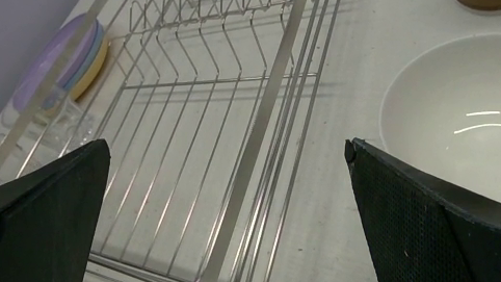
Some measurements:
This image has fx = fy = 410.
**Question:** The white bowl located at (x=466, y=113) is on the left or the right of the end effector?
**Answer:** Right

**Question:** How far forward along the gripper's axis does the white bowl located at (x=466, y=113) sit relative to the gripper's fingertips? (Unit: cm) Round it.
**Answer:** About 9 cm

